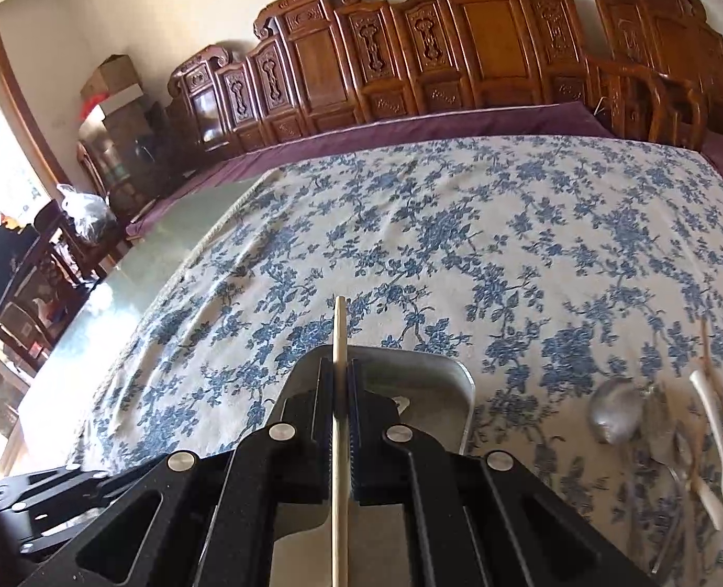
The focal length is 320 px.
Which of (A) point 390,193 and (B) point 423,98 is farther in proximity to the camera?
(B) point 423,98

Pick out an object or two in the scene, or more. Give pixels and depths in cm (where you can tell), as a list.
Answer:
- tray [462,382]: 18.5 cm
- long cream chopstick [340,439]

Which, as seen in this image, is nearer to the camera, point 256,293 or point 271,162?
point 256,293

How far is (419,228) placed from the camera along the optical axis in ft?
1.24

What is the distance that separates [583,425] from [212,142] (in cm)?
188.5

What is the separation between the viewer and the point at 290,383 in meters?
0.21

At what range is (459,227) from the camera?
1.176ft

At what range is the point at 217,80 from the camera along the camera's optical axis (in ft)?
4.13

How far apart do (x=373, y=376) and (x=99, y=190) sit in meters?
1.99

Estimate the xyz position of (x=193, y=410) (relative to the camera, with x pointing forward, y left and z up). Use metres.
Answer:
(0.281, 0.169, -0.120)

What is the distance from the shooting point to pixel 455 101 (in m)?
1.00

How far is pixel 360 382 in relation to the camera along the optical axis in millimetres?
108

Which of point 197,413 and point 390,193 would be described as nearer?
point 197,413

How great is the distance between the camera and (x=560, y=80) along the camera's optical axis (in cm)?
79.0

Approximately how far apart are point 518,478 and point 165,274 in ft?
2.01

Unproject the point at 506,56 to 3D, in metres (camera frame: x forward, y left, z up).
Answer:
(0.823, -0.530, 0.829)

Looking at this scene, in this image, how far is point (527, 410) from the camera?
0.20m

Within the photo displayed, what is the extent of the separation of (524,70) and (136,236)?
6.054ft
